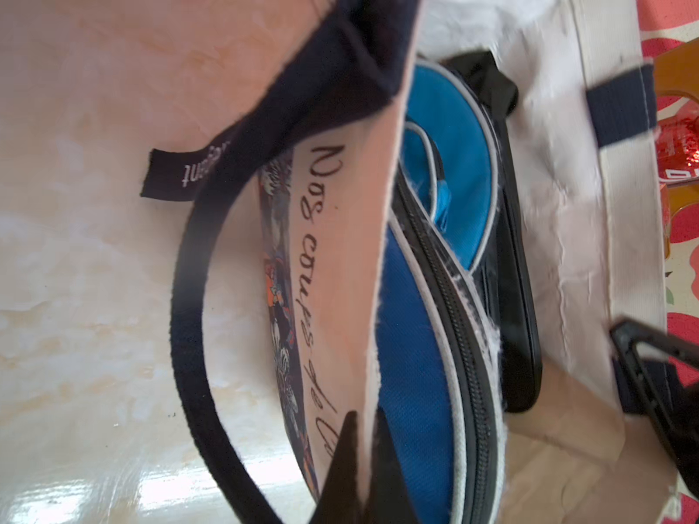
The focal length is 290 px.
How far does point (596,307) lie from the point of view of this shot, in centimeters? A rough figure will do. about 20 cm
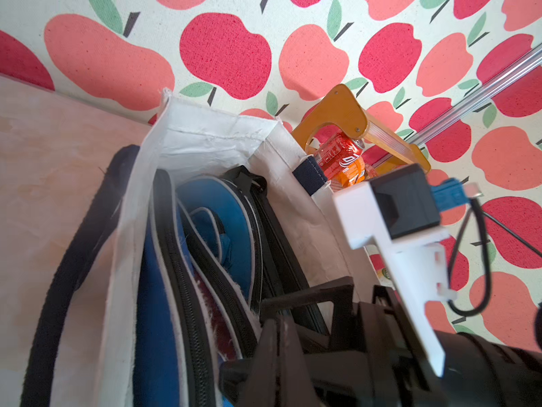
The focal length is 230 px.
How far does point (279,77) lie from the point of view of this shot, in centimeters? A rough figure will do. about 51 cm
